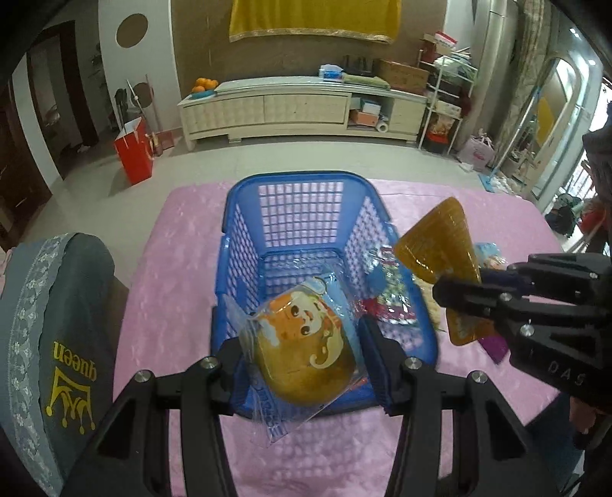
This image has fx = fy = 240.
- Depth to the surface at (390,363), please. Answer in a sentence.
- From the lens, the surface at (390,363) is about 8 cm away.
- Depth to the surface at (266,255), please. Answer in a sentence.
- From the lens, the surface at (266,255) is about 36 cm away.
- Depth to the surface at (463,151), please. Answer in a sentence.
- From the lens, the surface at (463,151) is about 147 cm away.
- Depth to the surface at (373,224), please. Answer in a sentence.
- From the lens, the surface at (373,224) is about 27 cm away.
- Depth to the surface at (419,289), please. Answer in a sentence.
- From the lens, the surface at (419,289) is about 20 cm away.
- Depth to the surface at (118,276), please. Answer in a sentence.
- From the lens, the surface at (118,276) is about 81 cm away.
